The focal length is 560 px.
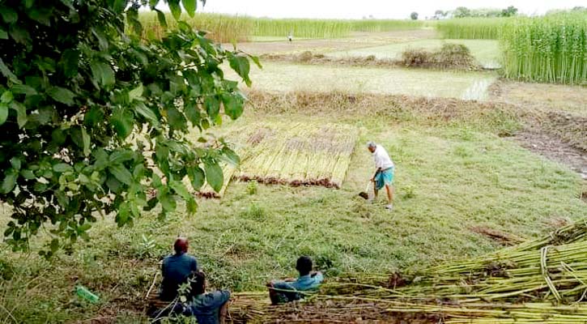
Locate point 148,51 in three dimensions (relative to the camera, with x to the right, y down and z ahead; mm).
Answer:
(-773, -589, 2992)

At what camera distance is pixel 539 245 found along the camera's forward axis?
380cm

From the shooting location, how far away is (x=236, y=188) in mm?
8586

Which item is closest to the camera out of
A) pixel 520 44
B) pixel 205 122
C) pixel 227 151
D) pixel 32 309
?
pixel 227 151

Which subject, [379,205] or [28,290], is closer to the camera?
[28,290]

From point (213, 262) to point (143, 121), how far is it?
3.28m

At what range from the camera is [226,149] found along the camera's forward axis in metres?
2.58

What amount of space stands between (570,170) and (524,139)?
2.53 meters

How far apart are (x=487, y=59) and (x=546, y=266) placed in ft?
73.2

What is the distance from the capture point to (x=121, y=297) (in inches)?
205

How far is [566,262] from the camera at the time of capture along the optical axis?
3.28 metres

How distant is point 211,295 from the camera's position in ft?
13.7

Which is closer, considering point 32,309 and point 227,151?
point 227,151

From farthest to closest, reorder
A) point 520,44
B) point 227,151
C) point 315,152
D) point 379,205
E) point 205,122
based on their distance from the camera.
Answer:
point 520,44 > point 315,152 > point 379,205 > point 205,122 > point 227,151

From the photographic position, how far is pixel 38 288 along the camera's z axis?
16.7 feet

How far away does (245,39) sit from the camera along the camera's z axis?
27.4 meters

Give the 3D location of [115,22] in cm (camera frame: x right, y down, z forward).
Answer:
(-92, -72, 290)

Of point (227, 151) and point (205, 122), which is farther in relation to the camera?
point (205, 122)

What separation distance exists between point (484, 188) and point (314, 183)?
2717 millimetres

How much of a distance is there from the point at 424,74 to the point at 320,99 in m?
7.63

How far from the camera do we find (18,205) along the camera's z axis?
3.04 meters

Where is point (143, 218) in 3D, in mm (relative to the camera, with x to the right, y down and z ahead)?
(-1943, 730, 7281)

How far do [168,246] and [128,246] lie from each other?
17.6 inches
